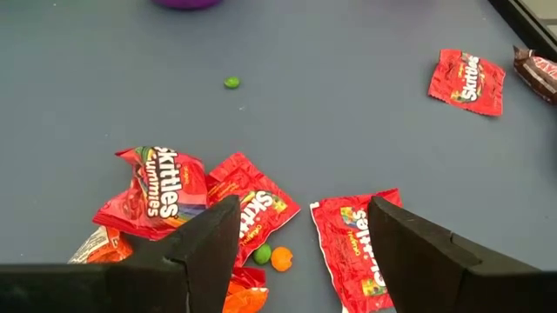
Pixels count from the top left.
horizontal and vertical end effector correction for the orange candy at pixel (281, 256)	Left: 10 millimetres, down: 81 millimetres
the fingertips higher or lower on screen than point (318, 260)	Higher
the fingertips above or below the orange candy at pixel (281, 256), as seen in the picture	Above
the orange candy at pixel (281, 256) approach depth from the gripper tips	67 millimetres
